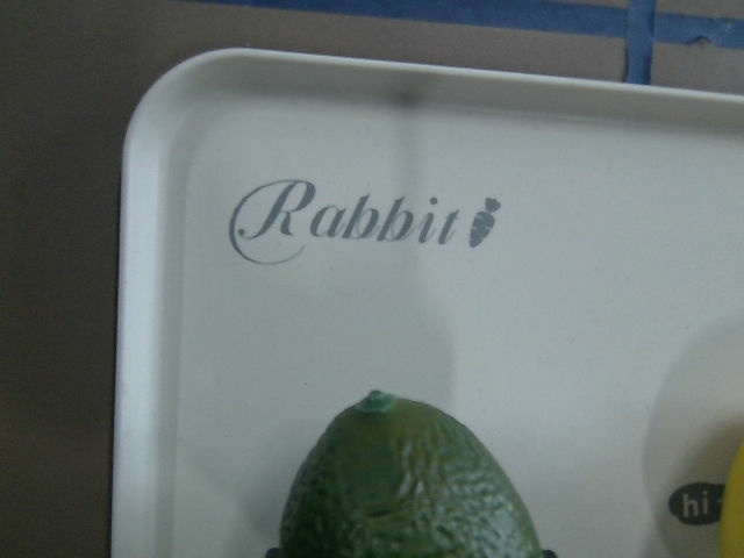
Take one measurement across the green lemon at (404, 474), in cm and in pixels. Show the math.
Actual span ~ 5.1 cm
Endpoints: (297, 474), (505, 474)
Span in the image = 505 - 297 = 208 px
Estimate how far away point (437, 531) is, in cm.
11.4
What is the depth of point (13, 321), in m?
0.17
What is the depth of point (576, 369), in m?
0.19
